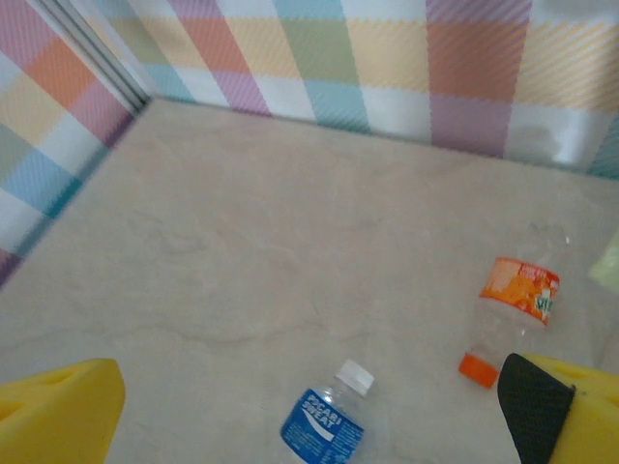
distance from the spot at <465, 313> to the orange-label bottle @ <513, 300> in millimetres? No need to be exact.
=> About 63 mm, straight-line.
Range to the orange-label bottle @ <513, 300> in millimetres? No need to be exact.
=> The orange-label bottle @ <513, 300> sits about 320 mm away.
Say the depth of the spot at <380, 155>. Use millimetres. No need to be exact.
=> Close to 505 mm.
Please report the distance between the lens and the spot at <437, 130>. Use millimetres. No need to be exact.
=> Depth: 471 mm.
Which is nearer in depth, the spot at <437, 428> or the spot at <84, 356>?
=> Should be the spot at <437, 428>.
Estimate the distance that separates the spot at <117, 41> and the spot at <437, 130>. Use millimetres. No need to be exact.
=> They're about 557 mm apart.
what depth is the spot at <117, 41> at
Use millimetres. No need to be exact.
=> About 648 mm.
